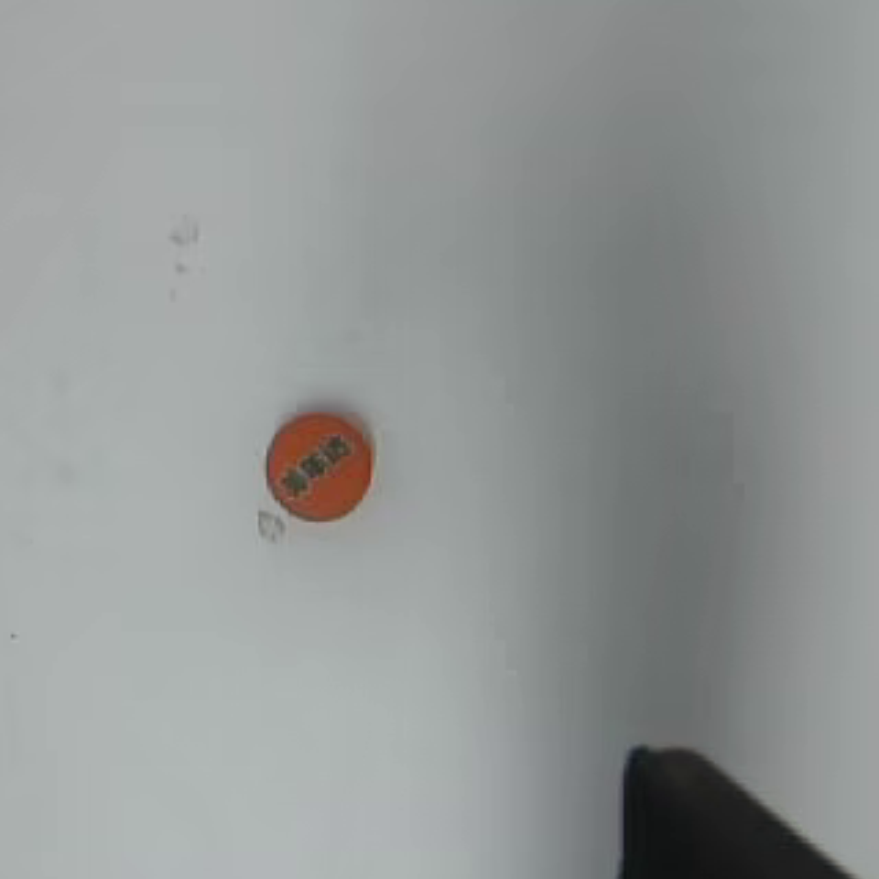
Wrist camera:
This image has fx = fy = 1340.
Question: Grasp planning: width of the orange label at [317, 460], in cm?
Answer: Approximately 2.8 centimeters

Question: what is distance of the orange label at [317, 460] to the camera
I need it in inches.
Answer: Approximately 14.3 inches

